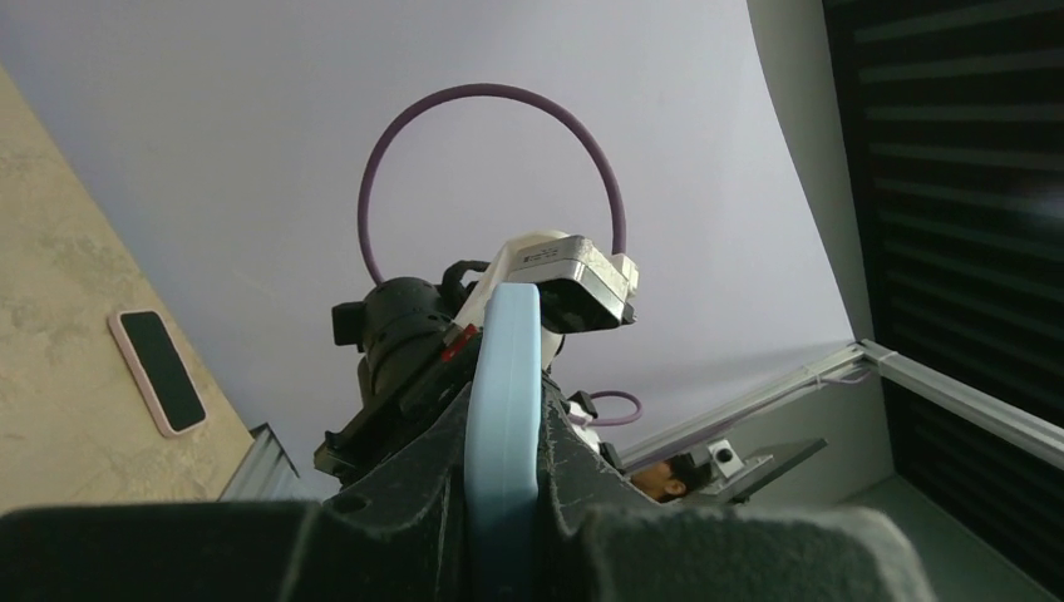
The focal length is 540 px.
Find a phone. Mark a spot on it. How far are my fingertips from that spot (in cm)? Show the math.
Where the fingertips would meet: at (511, 394), depth ≈ 14.8 cm
Phone: at (138, 329), depth ≈ 60.6 cm
Ahead = object depth - fingertip depth = 60.6 - 14.8 = 45.8 cm
Right of the fingertips ≈ -44.8 cm
Down from the fingertips ≈ 0.2 cm
Total distance = √(ahead² + right² + down²) = √(45.8² + (-44.8)² + 0.2²) = 64.1 cm
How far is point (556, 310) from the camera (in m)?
0.246
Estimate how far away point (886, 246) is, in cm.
244.2
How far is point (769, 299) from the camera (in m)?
0.876
